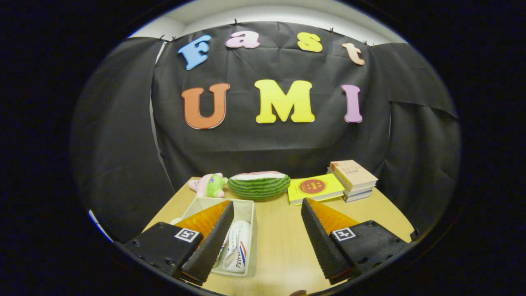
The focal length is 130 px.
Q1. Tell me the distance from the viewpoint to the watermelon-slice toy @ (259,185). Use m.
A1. Around 0.523 meters.

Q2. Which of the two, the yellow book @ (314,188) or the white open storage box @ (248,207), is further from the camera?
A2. I think the yellow book.

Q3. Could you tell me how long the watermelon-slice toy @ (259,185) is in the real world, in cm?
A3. Estimated 27.6 centimeters.

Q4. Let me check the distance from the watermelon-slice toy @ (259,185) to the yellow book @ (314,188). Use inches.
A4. I'd say 10.6 inches.

